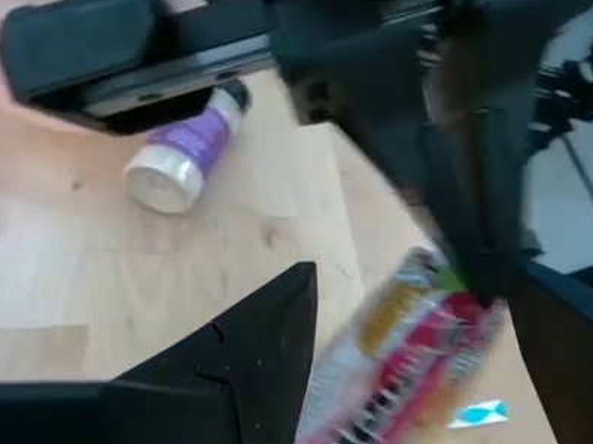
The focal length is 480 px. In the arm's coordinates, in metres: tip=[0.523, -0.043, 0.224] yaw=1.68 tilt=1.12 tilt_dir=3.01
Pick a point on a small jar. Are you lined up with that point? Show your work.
Small jar: at (170, 166)
Spot straight below the gripper: (348, 330)
Gap right in the image ≈ -0.063 m
Gap up in the image ≈ 0.150 m
Image right, in the arm's axes = (cos(yaw), sin(yaw)) = (cos(1.68), sin(1.68)) = (-0.109, 0.994)
Image up, in the arm's axes = (-sin(yaw), cos(yaw)) = (-0.994, -0.109)
Move = gap right × image right + gap up × image up = -0.063 × (-0.109, 0.994) + 0.150 × (-0.994, -0.109) = (-0.142, -0.079) m
Goal = tip + move = (0.523, -0.043) + (-0.142, -0.079) = (0.381, -0.122) m
Distance to move = √((-0.142)² + (-0.079)²) = 0.162 m
Lined up (within 0.02 m)? 0.162 ≥ 0.02, so no
